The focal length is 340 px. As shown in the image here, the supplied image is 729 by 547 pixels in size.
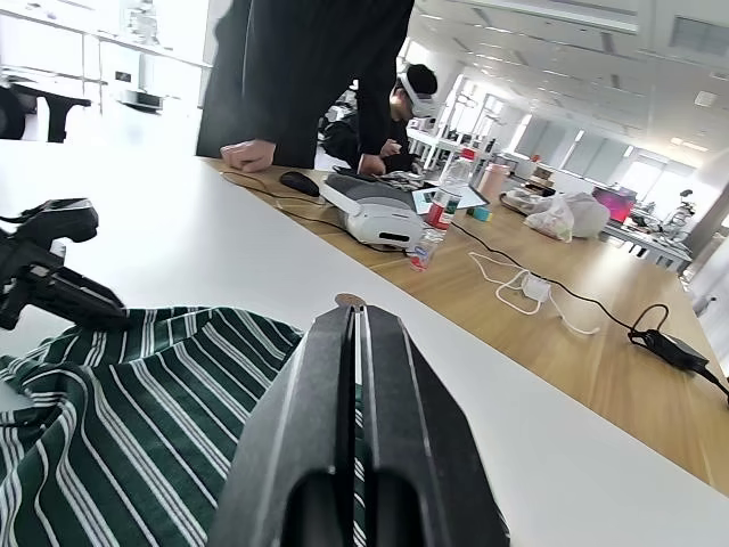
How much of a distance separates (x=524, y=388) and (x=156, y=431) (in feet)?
1.293

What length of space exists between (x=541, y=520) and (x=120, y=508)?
30.2cm

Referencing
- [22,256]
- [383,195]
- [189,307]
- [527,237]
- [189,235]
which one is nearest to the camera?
[22,256]

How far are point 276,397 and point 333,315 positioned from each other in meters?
0.030

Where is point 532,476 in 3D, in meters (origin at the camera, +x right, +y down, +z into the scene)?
(0.154, 0.166, 0.314)

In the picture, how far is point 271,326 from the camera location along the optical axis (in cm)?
36.8

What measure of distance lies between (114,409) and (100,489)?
0.189 ft

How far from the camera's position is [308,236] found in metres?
0.634

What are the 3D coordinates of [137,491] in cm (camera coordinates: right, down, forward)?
(-13.8, 12.1, 21.1)

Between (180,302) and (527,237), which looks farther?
(527,237)

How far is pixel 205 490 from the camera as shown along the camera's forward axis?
22.4 centimetres

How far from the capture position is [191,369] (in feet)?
0.974

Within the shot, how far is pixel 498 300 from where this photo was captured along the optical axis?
0.651 metres

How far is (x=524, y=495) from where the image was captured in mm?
295

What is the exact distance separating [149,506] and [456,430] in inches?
9.07

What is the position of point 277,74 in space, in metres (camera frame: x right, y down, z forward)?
(-0.204, -0.523, 0.826)

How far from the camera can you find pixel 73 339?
0.917 ft

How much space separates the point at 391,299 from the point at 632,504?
348mm

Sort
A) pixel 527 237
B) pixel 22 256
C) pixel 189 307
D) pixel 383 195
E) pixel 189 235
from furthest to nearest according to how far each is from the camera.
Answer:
pixel 527 237, pixel 383 195, pixel 189 235, pixel 189 307, pixel 22 256

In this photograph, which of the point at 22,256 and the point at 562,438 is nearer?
the point at 22,256

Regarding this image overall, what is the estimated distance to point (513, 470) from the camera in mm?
314

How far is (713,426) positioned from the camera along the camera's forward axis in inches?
19.25

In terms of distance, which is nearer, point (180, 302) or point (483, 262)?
point (180, 302)
